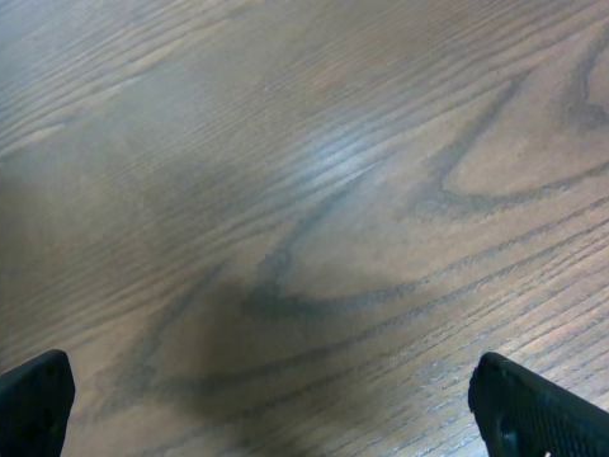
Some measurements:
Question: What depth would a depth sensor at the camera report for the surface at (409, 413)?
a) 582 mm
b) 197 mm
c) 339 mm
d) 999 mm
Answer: b

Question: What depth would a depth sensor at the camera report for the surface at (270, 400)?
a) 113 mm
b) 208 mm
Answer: b

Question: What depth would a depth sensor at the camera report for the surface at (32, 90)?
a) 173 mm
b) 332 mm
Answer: b

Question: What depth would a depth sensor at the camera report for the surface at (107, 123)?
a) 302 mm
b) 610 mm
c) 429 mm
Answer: a

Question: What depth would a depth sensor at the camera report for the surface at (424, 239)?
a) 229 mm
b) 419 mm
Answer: a

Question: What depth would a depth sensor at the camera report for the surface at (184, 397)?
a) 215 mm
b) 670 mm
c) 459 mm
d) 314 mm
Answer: a

